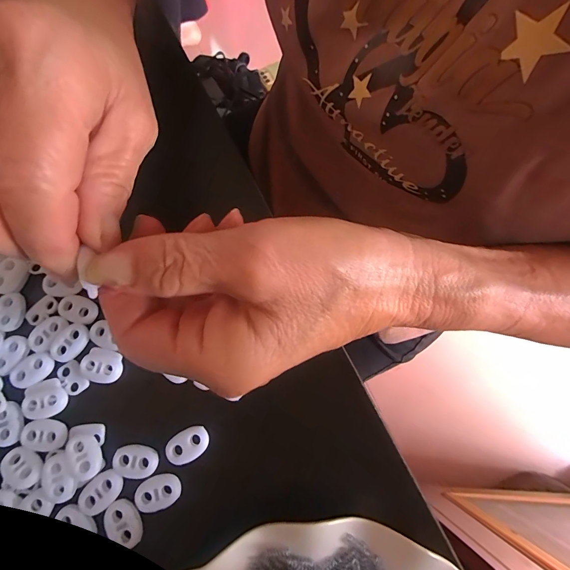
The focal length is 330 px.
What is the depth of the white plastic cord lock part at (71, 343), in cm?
18.8
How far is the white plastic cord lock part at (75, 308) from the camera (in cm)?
19.2
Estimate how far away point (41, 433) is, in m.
0.174
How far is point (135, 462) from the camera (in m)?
0.171
